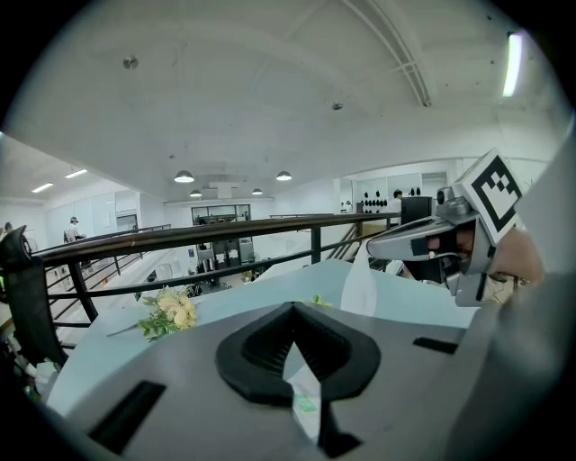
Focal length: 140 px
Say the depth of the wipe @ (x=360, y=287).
Around 0.159 meters.
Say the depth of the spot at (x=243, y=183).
Around 5.739 meters.
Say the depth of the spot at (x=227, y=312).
Around 0.358 meters.
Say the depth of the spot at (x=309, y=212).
Around 5.128 meters.
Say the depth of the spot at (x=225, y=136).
Around 3.082 meters.
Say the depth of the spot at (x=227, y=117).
Around 2.431 meters.
